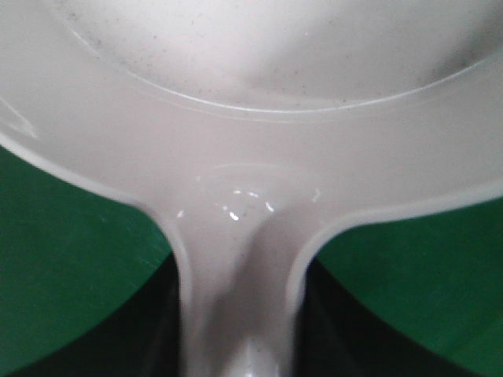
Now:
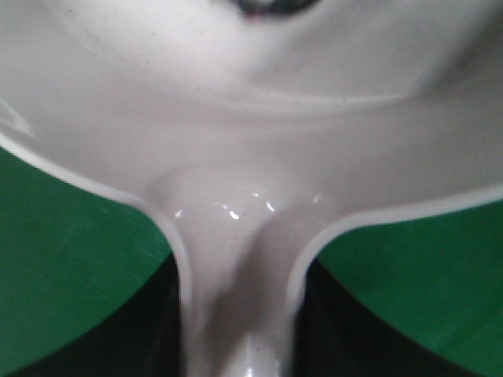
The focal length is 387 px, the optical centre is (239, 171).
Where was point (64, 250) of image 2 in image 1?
[62, 258]
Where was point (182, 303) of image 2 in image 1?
on the gripper
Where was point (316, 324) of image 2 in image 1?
on the gripper
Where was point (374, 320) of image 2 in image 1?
on the gripper
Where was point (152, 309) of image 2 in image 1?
on the gripper
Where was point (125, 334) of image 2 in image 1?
on the gripper
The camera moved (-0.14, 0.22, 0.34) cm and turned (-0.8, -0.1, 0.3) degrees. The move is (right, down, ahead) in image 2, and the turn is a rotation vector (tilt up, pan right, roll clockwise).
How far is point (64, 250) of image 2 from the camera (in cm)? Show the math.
In image 1: (62, 258)
Lens distortion: small
Corrected for the turn = (62, 258) rotated by (0.8, 0.1, -0.3) degrees = (64, 253)
Disparity in y = 253 - 250 = 3 px, too small to triangulate
Depth by eye ≈ 21.2 cm
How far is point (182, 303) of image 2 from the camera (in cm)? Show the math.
In image 1: it moves with the camera, so can't triangulate
Depth by eye ≈ 10.3 cm
